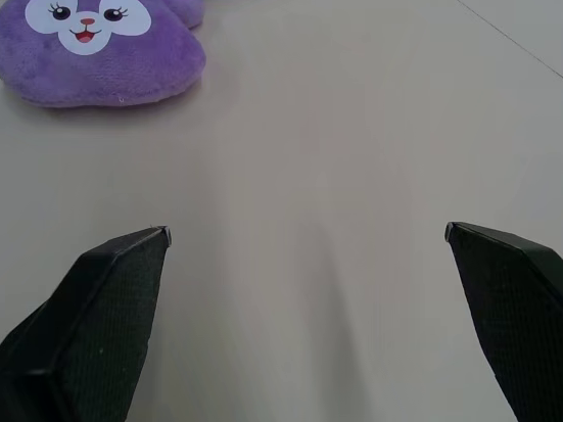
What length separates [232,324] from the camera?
15.5cm

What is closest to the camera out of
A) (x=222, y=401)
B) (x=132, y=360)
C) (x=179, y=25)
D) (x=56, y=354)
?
(x=56, y=354)

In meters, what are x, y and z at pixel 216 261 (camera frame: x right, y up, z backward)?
(-0.027, -0.021, -0.168)

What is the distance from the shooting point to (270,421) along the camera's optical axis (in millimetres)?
139

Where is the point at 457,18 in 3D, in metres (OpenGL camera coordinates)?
(0.116, 0.127, -0.257)

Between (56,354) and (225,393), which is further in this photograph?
(225,393)

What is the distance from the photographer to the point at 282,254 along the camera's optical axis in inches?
6.76

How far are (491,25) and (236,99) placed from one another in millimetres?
182

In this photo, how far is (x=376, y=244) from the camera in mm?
175

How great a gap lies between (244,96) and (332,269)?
0.343 feet

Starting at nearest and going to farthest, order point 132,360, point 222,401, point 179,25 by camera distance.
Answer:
point 132,360 < point 222,401 < point 179,25

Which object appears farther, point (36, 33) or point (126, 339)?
point (36, 33)

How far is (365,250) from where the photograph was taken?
173mm

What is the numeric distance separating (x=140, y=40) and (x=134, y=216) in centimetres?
7.8

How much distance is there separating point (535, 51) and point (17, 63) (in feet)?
0.95

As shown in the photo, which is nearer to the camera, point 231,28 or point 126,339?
point 126,339

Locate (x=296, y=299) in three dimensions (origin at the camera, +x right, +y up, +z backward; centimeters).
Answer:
(0.6, -3.6, -16.2)

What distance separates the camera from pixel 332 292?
16.4cm

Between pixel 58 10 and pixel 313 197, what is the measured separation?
14.0cm

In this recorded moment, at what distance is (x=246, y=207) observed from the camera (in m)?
0.18

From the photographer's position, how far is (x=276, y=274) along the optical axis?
0.17m

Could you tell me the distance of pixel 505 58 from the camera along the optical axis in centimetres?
24.3
